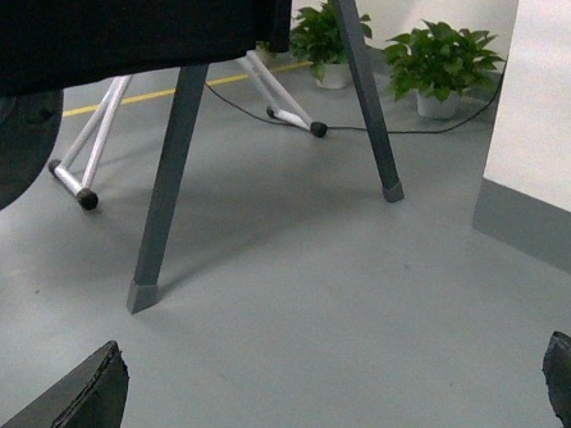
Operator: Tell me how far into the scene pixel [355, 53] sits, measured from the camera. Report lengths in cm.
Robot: 105.5 cm
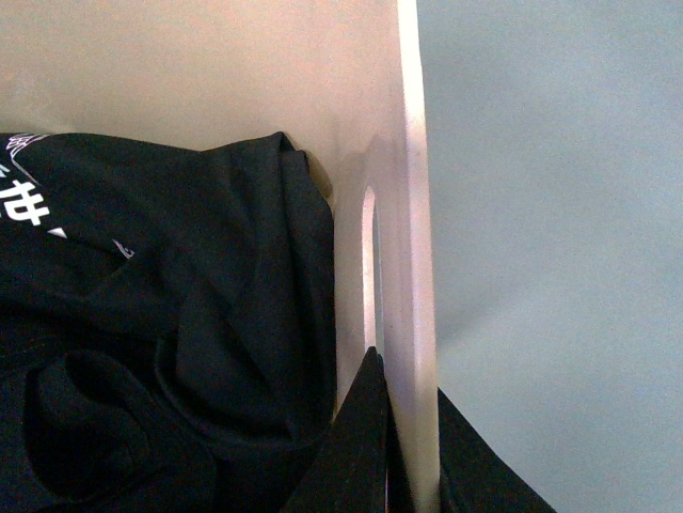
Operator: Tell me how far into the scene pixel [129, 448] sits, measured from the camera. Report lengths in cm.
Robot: 20.1 cm
